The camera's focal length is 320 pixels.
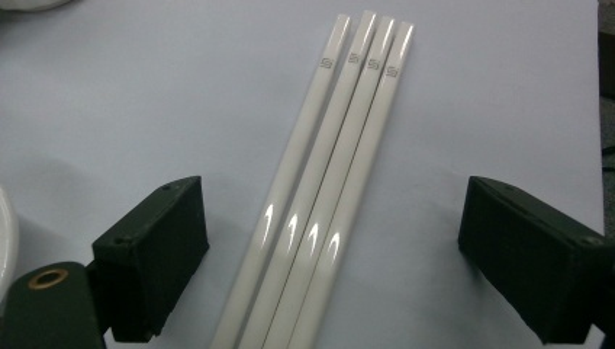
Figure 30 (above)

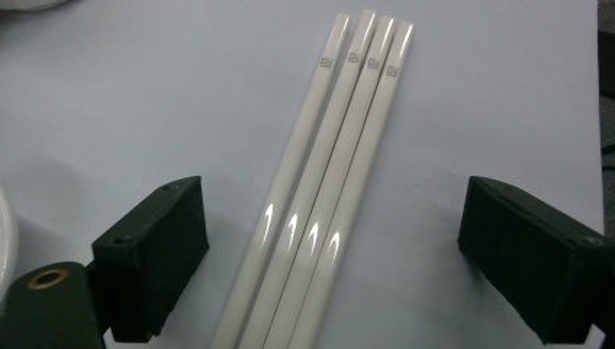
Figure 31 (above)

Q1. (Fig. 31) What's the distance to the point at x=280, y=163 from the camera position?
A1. 109 mm

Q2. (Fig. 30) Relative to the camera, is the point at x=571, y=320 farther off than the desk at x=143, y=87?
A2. nope

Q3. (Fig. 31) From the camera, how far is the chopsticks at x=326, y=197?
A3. 102 mm

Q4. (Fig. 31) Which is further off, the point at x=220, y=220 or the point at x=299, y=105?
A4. the point at x=299, y=105

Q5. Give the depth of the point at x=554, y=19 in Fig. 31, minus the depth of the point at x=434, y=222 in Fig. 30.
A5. 45 mm

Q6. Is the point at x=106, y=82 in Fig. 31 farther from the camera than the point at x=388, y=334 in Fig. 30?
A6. yep

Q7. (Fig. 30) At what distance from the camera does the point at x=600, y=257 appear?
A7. 58 mm

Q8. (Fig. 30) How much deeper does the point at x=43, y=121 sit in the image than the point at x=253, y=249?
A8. 26 mm

